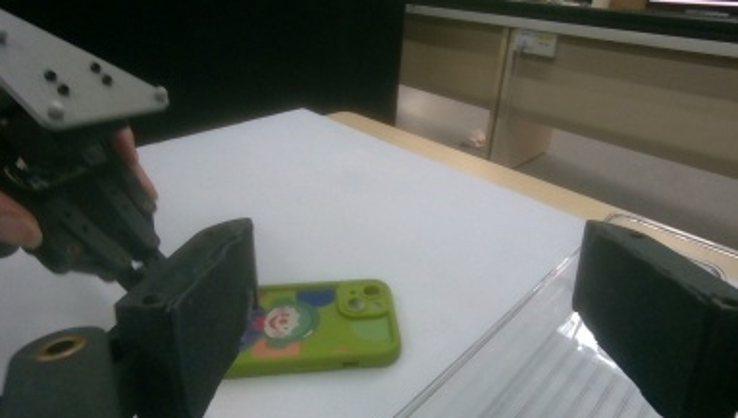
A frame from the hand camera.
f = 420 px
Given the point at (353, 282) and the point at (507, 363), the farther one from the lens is the point at (353, 282).
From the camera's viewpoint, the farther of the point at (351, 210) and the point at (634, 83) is the point at (634, 83).
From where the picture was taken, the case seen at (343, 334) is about 27.8 centimeters away.
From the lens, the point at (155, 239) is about 24.0 centimeters away.
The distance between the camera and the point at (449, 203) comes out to 46.0 centimeters.
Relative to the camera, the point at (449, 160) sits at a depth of 60.7 centimeters.
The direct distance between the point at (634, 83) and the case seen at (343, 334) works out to 155.4 centimeters.
